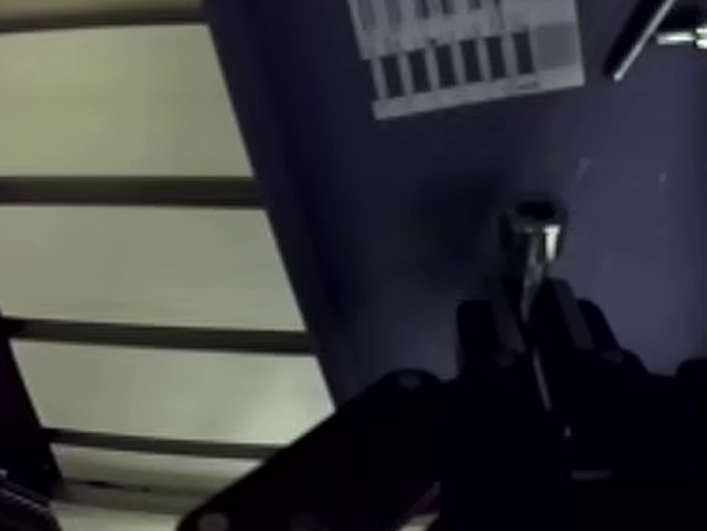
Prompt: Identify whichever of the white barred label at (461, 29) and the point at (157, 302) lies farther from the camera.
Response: the point at (157, 302)

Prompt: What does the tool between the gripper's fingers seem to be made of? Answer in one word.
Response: Metal

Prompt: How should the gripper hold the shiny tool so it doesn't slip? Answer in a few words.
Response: Firmly, by its narrow shaft.

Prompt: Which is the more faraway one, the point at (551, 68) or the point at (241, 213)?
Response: the point at (241, 213)

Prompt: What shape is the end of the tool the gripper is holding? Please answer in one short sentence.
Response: It is a short, round cylinder with a dark opening.

